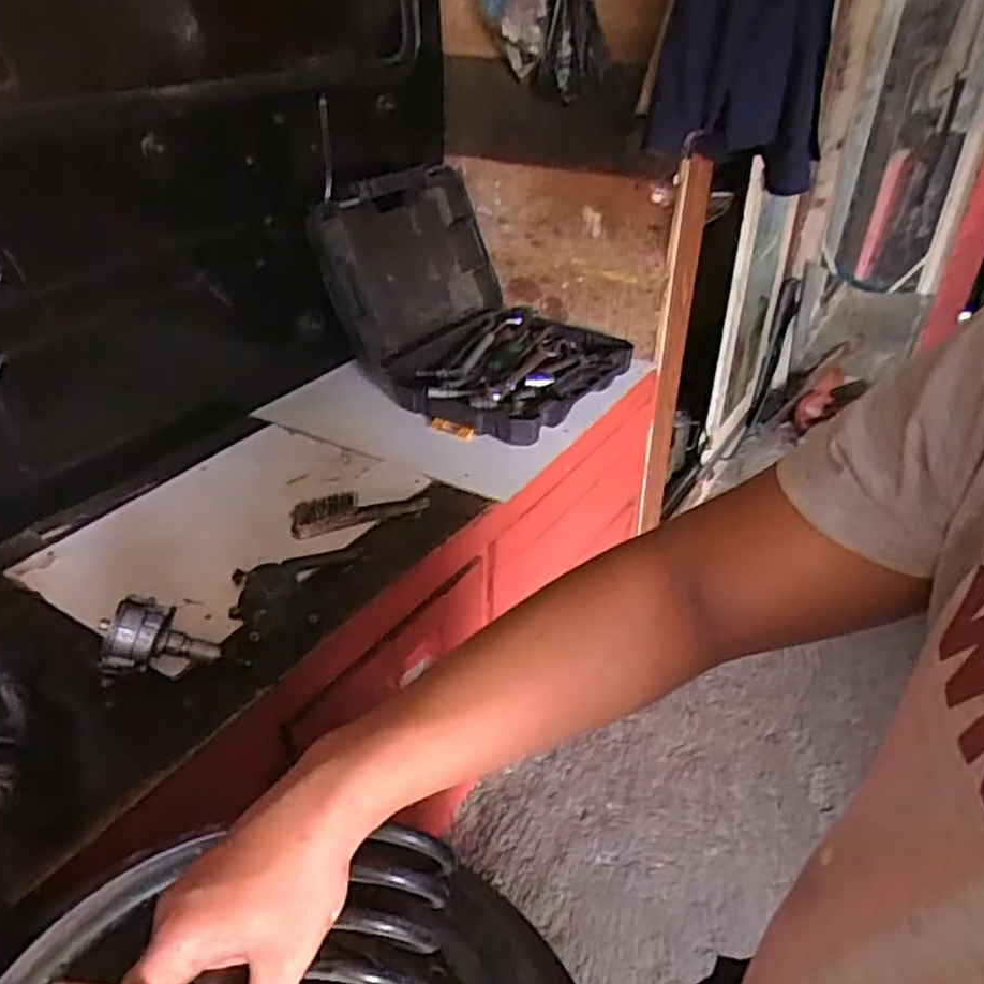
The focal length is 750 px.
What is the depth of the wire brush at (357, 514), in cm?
113.2
